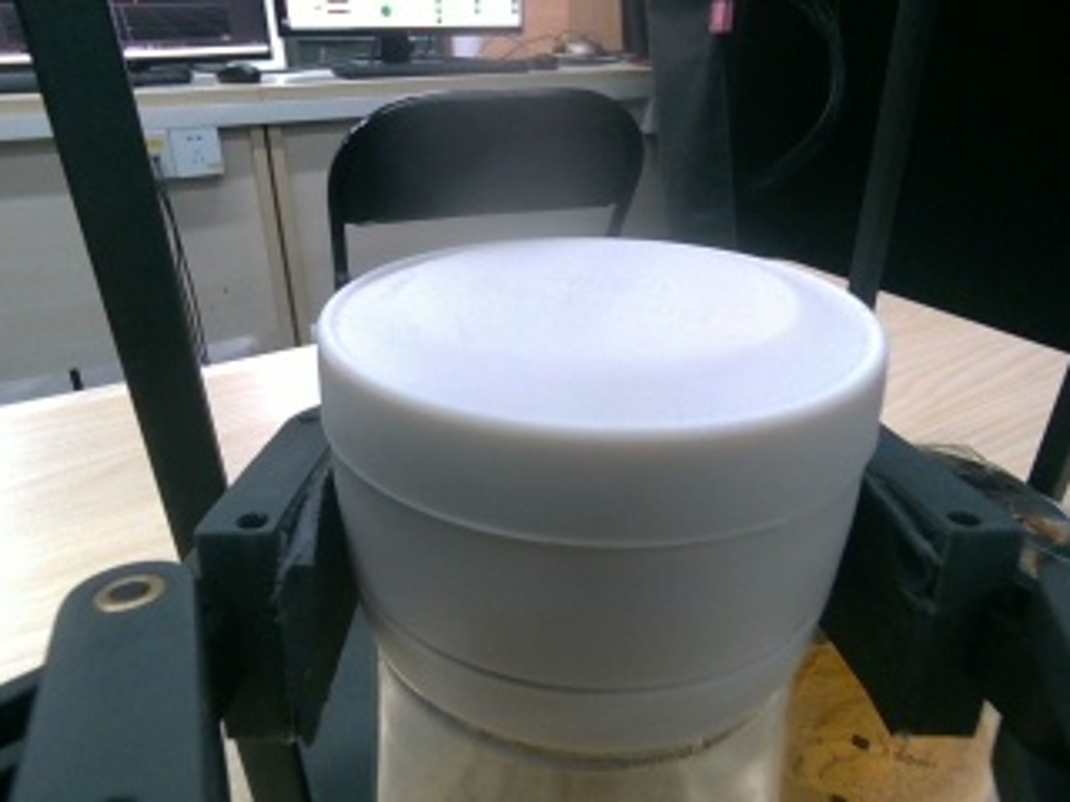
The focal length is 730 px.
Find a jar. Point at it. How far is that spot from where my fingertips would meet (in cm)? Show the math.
Where the fingertips would meet: pixel (567, 451), depth ≈ 11.4 cm
Jar: pixel (600, 486), depth ≈ 5.6 cm
Ahead = object depth - fingertip depth = 5.6 - 11.4 = -5.8 cm
Right of the fingertips ≈ -0.2 cm
Down from the fingertips ≈ -0.1 cm
Distance = sqrt(ahead^2 + right^2 + down^2) = sqrt((-5.8)^2 + (-0.2)^2 + (-0.1)^2) = 5.8 cm
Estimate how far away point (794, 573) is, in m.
0.07
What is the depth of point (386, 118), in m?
0.91
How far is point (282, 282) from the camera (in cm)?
152.2
